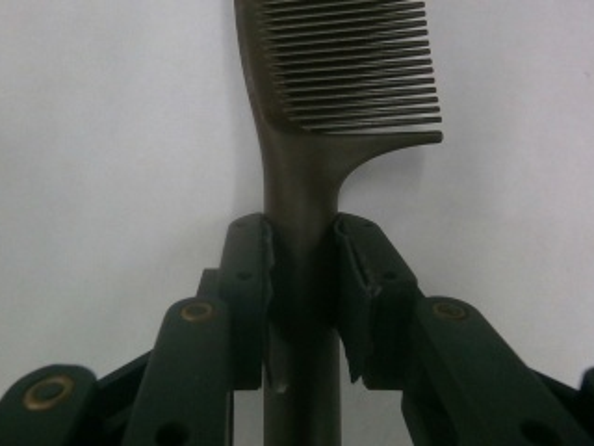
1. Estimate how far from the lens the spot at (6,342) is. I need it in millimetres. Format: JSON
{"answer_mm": 99}
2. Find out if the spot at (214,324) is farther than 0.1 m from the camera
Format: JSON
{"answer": false}
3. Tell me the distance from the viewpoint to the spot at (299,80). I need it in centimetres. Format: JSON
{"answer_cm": 9.2}
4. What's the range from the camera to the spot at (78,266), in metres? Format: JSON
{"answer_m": 0.105}
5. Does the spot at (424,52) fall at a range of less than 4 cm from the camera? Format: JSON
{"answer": false}
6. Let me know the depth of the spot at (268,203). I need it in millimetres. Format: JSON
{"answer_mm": 93}
